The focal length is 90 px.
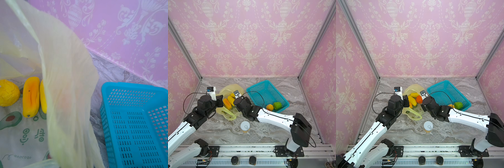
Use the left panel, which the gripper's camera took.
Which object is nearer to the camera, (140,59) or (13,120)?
(13,120)

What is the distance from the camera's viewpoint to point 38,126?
10.29 inches

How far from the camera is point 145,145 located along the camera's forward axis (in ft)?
1.096

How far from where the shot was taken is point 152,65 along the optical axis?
488 mm

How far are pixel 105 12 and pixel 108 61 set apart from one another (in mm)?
215

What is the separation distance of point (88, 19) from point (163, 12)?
0.287m

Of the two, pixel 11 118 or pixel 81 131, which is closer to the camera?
pixel 81 131

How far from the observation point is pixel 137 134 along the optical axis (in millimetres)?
345

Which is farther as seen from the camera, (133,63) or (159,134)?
(133,63)

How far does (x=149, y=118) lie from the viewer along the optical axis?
387mm

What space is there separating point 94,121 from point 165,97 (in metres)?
0.256

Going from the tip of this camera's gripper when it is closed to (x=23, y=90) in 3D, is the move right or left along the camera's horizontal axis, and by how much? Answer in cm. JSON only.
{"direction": "left", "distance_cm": 16.6}

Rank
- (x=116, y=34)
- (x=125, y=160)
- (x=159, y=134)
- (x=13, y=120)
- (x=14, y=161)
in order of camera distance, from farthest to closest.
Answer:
(x=116, y=34) > (x=159, y=134) > (x=125, y=160) > (x=13, y=120) > (x=14, y=161)

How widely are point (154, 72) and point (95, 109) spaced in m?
0.375

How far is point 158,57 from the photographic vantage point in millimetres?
455

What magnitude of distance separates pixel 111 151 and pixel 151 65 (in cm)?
43.1

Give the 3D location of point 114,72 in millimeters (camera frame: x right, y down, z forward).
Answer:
(150, -56, 492)

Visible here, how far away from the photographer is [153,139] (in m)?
0.353

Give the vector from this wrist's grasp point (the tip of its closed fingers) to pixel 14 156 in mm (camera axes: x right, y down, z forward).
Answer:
(-159, 117, 123)

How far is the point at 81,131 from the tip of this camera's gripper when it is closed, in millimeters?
25

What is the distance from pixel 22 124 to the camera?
25.6cm

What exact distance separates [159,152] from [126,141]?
114 millimetres

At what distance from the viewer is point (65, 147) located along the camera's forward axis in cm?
10.1

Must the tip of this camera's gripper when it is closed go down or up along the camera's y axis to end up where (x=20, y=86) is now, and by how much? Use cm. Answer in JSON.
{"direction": "up", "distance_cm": 4.2}

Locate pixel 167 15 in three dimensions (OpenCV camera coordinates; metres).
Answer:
(0.293, -0.228, 0.356)

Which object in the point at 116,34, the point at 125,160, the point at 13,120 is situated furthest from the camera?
the point at 116,34

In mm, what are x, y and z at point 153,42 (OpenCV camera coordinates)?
(292, -164, 425)
